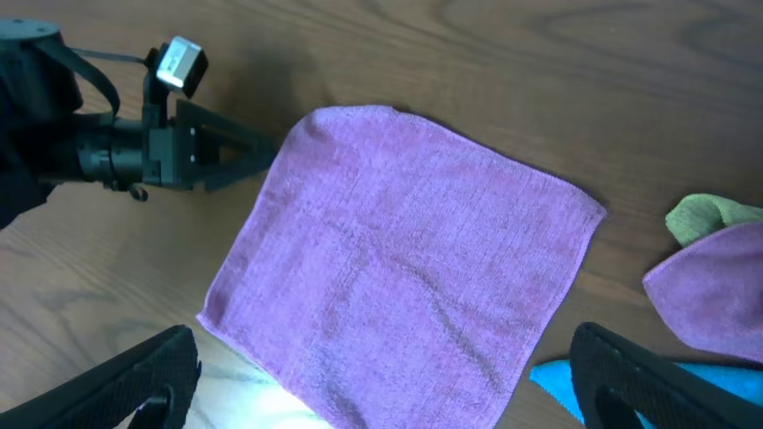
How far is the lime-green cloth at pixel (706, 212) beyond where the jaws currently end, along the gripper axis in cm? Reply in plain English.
20.8 cm in the pointing direction.

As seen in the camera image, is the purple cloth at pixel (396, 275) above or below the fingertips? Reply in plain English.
In the camera image, the purple cloth at pixel (396, 275) is above the fingertips.

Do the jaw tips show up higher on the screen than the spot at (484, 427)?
Yes.

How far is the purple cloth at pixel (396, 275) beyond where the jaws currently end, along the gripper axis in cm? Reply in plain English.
23.4 cm in the pointing direction.

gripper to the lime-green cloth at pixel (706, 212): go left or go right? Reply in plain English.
Looks like right.

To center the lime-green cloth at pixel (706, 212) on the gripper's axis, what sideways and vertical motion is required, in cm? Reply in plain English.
Move the gripper 26.0 cm right and 5.6 cm down.

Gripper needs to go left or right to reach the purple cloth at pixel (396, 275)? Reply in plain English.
Hmm, right.

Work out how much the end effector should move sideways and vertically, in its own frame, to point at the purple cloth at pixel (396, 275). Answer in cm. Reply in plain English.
In the gripper's own frame, pointing the fingers straight at the purple cloth at pixel (396, 275) calls for a shift of 1.6 cm right and 13.3 cm down.

